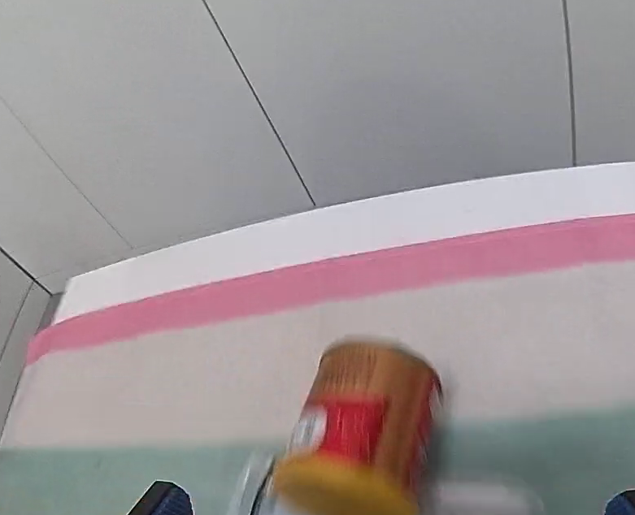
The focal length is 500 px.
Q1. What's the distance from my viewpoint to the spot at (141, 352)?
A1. The depth is 31.9 centimeters.

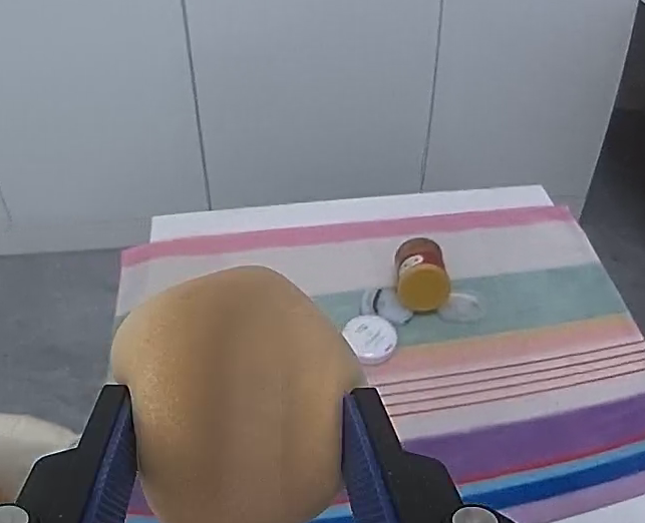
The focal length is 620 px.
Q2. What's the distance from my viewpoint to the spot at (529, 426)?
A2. The depth is 56.6 centimeters.

